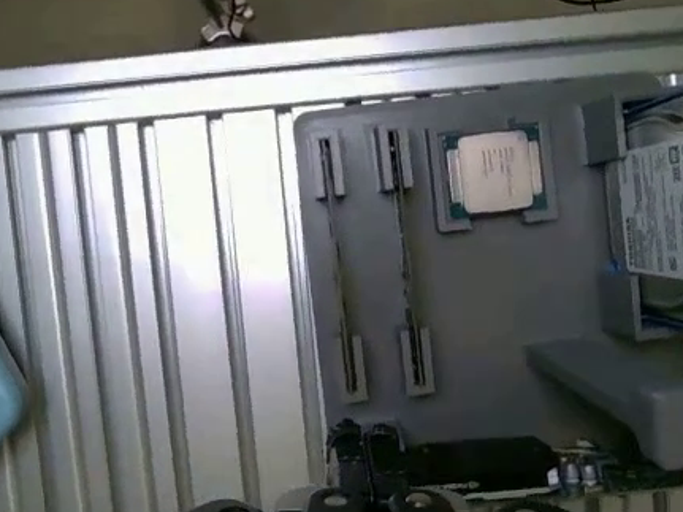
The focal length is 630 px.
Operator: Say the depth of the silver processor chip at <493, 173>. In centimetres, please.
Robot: 33.5 cm
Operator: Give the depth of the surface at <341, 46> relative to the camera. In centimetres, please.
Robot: 34.9 cm
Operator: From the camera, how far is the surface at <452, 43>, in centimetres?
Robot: 35.2 cm
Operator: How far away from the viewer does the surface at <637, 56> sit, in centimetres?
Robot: 36.0 cm
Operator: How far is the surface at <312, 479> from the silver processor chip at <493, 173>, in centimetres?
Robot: 19.9 cm
